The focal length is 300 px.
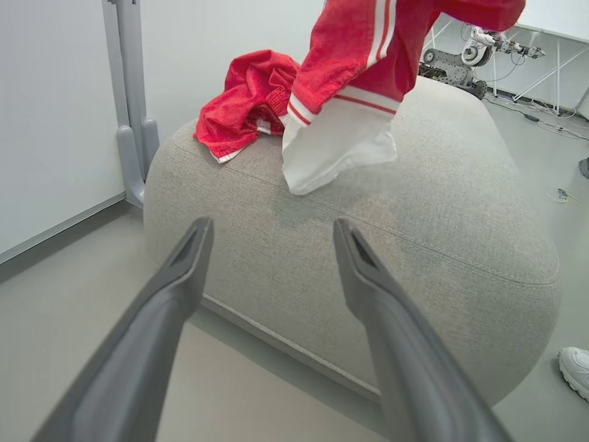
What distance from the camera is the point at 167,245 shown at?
0.428 metres

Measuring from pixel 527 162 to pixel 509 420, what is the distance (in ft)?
5.578

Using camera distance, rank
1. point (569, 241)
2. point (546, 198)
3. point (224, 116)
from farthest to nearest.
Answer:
point (546, 198) → point (569, 241) → point (224, 116)

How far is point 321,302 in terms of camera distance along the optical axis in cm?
36.3

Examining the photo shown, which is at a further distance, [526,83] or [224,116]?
[526,83]

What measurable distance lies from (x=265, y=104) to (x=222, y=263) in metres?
0.215

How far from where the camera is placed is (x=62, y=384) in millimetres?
402

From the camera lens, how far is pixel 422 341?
0.221ft

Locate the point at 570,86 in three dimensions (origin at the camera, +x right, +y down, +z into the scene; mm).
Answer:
(2521, -1226, 2796)

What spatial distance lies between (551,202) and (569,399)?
42.44 inches

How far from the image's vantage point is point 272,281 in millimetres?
376

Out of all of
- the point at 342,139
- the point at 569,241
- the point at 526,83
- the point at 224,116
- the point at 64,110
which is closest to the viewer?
the point at 342,139

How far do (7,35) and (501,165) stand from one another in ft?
2.465

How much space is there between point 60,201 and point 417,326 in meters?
0.668

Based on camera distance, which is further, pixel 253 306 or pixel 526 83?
pixel 526 83

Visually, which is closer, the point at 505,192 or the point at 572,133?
the point at 505,192

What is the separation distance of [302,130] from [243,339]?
0.402 metres

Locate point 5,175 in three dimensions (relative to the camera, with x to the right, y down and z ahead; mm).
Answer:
(-466, -73, 423)

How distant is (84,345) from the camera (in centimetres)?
45.2

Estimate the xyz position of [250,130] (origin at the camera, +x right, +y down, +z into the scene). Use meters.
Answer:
(-0.057, -0.118, 0.381)

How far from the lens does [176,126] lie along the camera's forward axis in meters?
0.746

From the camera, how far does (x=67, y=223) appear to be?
1.847 ft

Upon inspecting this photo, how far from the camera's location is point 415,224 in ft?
1.092
